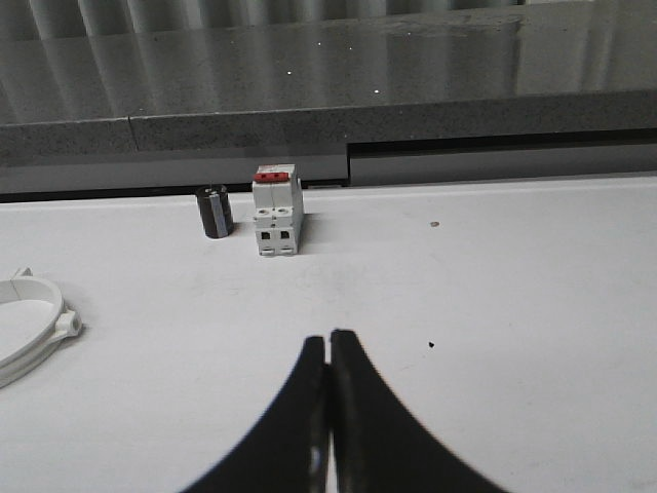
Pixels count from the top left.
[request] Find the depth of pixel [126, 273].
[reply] ~45.7 centimetres
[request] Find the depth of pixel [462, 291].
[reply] ~39.8 centimetres
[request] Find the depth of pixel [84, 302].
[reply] ~42.6 centimetres
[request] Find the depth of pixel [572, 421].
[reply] ~28.9 centimetres
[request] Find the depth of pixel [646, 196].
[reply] ~50.2 centimetres
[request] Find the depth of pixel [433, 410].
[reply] ~30.3 centimetres
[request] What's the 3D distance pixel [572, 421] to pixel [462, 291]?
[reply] ~12.9 centimetres
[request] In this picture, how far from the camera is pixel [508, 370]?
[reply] ~32.5 centimetres
